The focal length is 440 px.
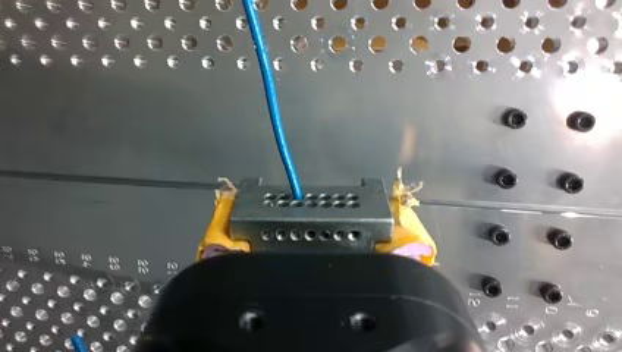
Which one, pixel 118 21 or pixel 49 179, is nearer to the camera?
pixel 118 21

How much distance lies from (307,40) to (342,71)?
0.024 metres

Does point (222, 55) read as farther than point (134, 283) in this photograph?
No

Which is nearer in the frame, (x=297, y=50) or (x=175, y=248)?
(x=297, y=50)

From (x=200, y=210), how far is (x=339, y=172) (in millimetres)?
88

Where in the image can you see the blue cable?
(272, 103)

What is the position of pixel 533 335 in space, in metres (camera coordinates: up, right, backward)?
(-0.085, 0.123, -0.243)

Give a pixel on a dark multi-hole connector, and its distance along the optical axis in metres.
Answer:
(308,214), 0.115 metres

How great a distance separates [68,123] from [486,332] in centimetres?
27.1

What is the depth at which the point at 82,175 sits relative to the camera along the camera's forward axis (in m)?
0.271

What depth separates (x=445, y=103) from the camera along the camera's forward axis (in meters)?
0.221

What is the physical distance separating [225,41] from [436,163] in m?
0.129

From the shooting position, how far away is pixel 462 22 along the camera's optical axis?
0.211 m

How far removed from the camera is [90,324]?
299 millimetres

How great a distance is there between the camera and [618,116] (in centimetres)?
20.8

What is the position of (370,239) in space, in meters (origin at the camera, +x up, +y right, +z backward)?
(-0.015, 0.016, -0.115)

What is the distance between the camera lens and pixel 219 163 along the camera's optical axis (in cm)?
25.2

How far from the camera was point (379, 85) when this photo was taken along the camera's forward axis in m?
0.225

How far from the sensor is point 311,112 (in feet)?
0.770
